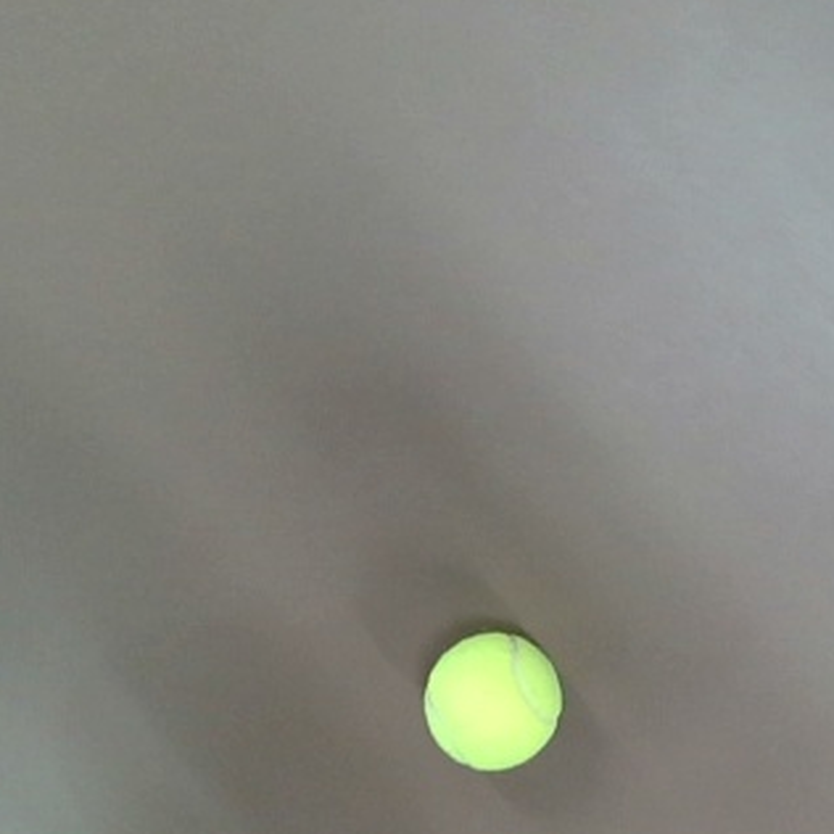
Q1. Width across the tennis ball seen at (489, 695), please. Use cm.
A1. Looks like 6.3 cm.

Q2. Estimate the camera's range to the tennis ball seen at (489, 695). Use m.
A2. Approximately 0.475 m.

